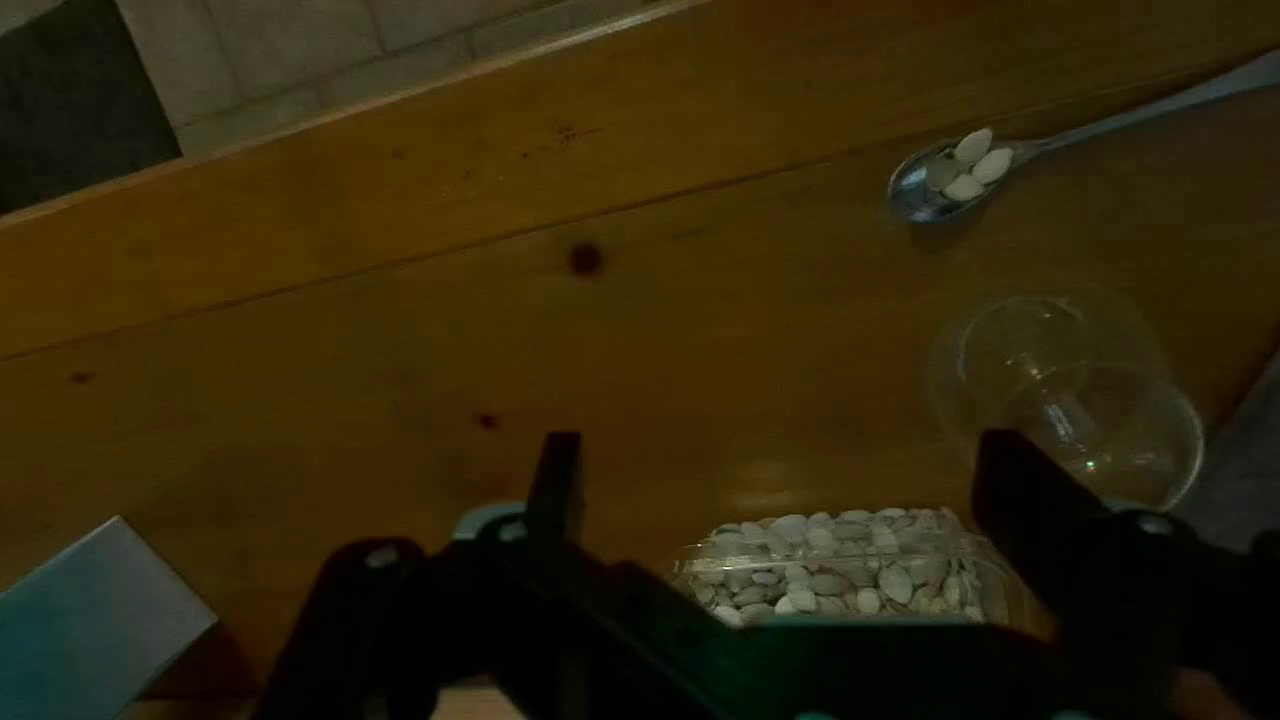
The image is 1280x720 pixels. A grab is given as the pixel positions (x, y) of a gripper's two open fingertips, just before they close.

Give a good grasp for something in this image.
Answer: [[1124, 453], [1202, 511]]

